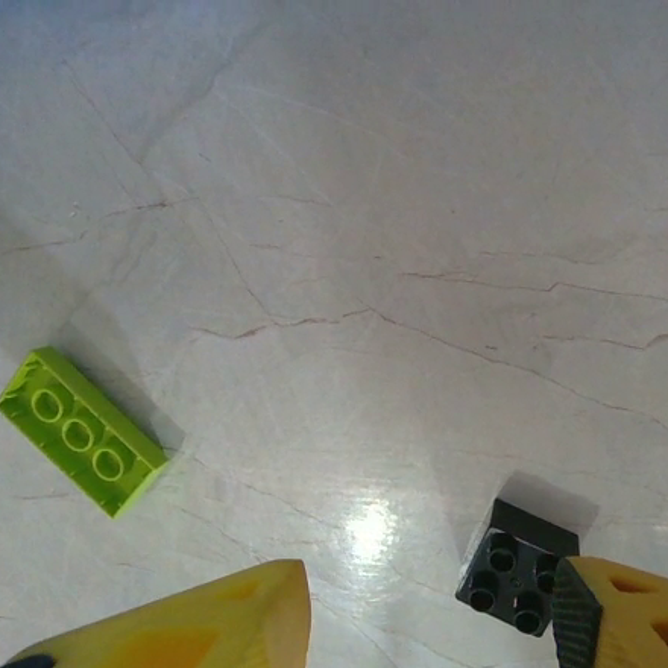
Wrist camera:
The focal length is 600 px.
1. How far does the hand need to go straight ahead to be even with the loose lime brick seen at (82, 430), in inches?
About 5.0 in, forward only.
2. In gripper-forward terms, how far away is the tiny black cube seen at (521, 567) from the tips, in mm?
Roughly 76 mm.
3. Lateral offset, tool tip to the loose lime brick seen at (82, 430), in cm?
Roughly 13.4 cm left for the loose lime brick seen at (82, 430).
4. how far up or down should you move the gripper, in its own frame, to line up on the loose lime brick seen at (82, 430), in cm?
The gripper's vertical error to the loose lime brick seen at (82, 430), expressed in its own frame, is 5.2 cm down.
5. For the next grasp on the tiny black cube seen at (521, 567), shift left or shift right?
Pretty sure it's right.
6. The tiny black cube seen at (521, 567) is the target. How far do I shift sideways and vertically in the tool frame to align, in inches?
To line the gripper up with the tiny black cube seen at (521, 567) in its own frame, it should move 1.2 in right and 2.8 in down.
